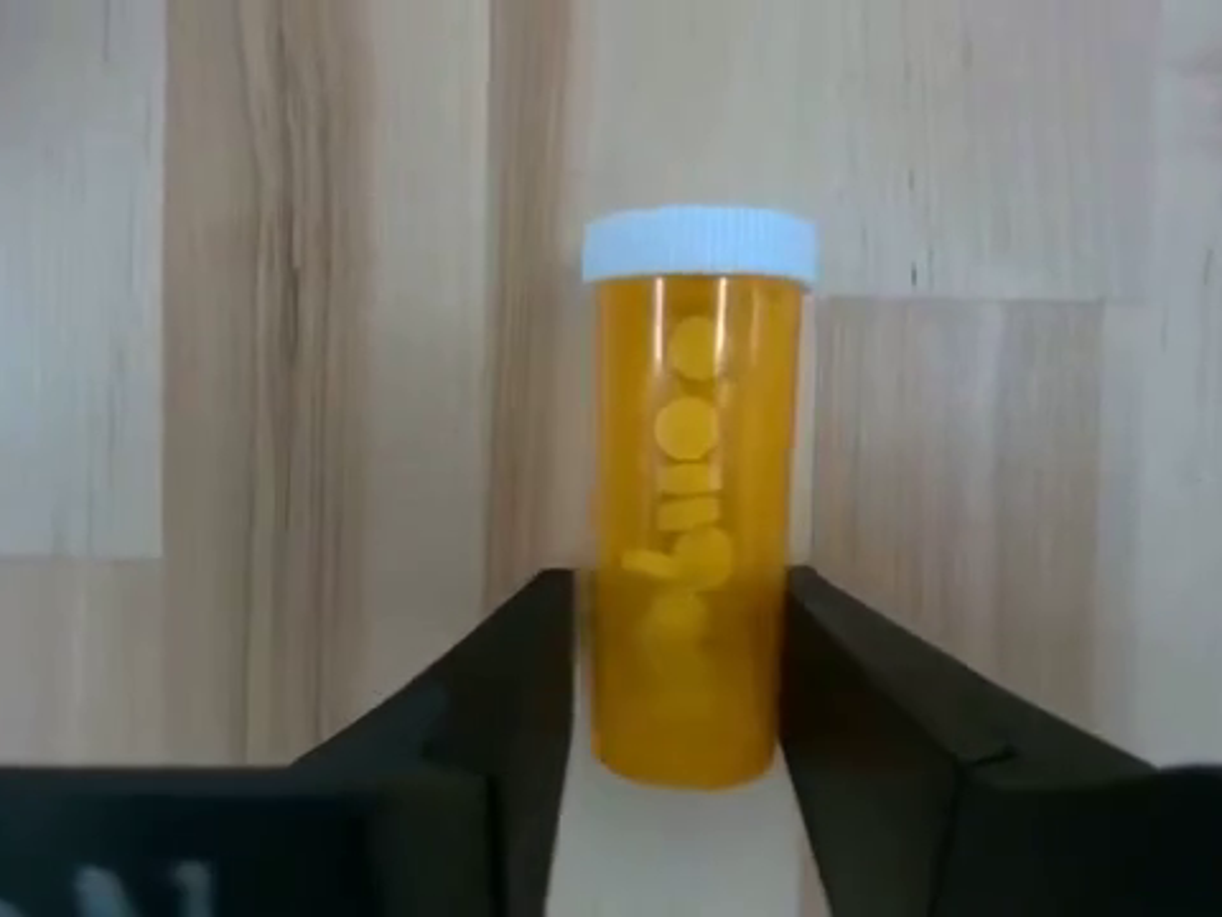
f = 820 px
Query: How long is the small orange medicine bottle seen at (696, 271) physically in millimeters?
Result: 63 millimetres
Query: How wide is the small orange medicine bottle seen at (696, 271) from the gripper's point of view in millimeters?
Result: 22 millimetres
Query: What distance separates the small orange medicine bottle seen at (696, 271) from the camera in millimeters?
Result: 87 millimetres
